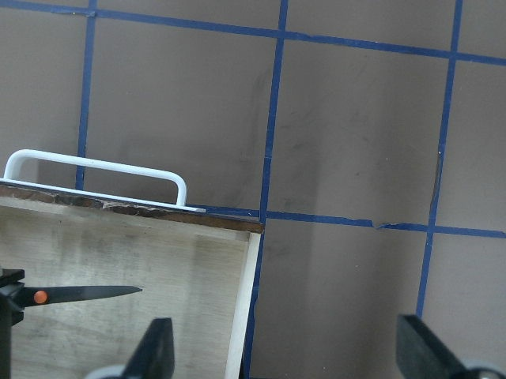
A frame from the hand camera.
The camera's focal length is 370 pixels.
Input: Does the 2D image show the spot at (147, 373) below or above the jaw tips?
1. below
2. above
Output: 1. below
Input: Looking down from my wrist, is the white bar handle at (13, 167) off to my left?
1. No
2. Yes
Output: 2. Yes
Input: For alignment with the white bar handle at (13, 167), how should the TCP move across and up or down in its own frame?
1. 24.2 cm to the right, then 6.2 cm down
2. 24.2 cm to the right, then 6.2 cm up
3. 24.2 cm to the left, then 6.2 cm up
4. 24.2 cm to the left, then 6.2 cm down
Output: 3. 24.2 cm to the left, then 6.2 cm up
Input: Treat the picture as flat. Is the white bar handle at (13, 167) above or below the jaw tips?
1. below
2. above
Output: 2. above
